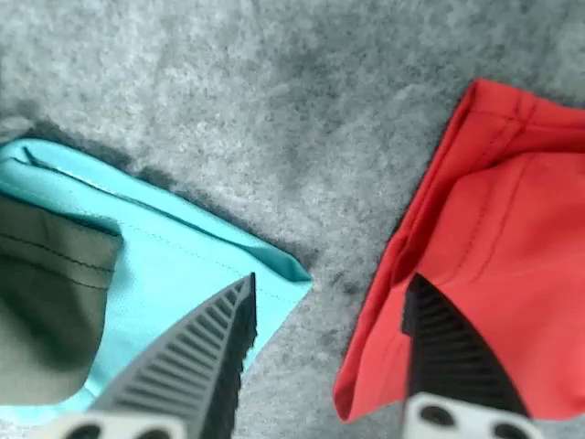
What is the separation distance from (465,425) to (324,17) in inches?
3.98

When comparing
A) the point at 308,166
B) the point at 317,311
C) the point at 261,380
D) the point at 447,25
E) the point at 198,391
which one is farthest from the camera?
the point at 261,380

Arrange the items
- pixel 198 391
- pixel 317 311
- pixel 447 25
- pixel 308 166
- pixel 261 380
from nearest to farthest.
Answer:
pixel 198 391 < pixel 447 25 < pixel 308 166 < pixel 317 311 < pixel 261 380

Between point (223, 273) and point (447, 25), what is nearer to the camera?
point (447, 25)

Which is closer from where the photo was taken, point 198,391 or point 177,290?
point 198,391

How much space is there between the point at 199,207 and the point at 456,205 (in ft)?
0.287

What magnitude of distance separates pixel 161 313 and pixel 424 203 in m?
0.107

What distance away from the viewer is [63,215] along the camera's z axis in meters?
0.134

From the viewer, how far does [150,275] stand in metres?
0.153

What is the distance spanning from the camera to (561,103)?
0.424 ft

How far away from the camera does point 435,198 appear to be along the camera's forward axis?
0.143 m

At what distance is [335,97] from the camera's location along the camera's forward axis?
124 millimetres

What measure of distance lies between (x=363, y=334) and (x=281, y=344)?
0.122 feet

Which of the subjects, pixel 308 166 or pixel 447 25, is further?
pixel 308 166

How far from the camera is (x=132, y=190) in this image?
0.434 ft

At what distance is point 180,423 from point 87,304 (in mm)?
81

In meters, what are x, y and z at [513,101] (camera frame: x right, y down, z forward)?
(0.066, -0.036, 0.124)

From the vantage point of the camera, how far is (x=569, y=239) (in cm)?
13.9

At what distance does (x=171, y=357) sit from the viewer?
0.088m

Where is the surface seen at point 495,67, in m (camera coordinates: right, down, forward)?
(0.060, -0.045, 0.122)

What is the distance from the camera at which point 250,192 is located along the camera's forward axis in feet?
0.461

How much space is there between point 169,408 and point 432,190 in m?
0.106

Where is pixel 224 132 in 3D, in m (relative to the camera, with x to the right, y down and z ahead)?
(-0.021, -0.027, 0.128)
